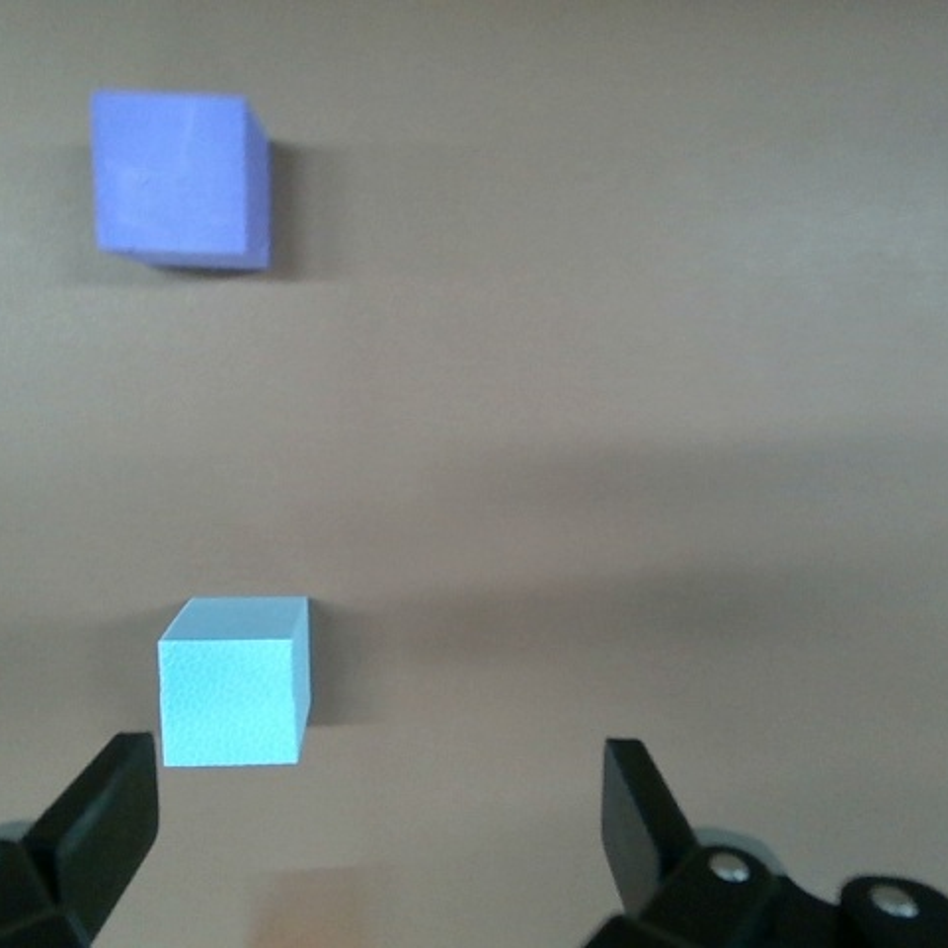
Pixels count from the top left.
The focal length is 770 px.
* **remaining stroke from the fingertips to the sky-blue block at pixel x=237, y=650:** 17.0cm
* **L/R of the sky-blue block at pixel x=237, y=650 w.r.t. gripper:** left
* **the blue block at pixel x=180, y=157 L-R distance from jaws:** 9.0cm to the left
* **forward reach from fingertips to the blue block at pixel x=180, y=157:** 15.9cm
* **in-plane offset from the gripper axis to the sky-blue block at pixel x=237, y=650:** 7.5cm to the left, then 3.6cm down
